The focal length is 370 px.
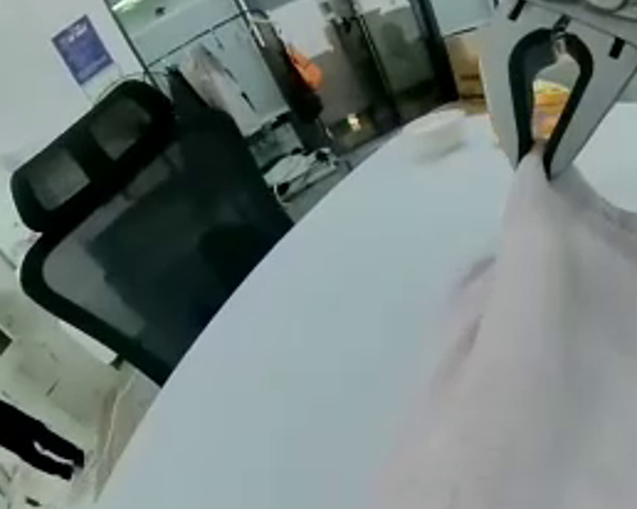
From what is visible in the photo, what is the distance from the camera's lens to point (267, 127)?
374.2 centimetres

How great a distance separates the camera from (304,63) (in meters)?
3.34

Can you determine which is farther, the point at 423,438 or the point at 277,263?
the point at 277,263

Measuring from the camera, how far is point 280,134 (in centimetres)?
380.3

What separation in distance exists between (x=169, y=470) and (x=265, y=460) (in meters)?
0.12

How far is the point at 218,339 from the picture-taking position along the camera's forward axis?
1.508ft

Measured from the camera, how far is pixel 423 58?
396.1 cm

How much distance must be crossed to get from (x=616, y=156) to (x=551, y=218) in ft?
1.01

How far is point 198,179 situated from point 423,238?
57.5 centimetres

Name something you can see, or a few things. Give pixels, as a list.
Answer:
- cloth (534,376)

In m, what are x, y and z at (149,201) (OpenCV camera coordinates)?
(-0.336, -0.115, 0.802)

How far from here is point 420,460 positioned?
193 mm

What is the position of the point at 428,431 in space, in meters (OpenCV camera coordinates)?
(0.064, 0.108, 0.207)

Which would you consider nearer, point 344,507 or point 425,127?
point 344,507

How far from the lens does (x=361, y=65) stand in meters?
3.80

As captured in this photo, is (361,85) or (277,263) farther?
(361,85)

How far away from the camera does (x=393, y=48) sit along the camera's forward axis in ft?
12.63

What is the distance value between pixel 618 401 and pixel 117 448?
2946 mm
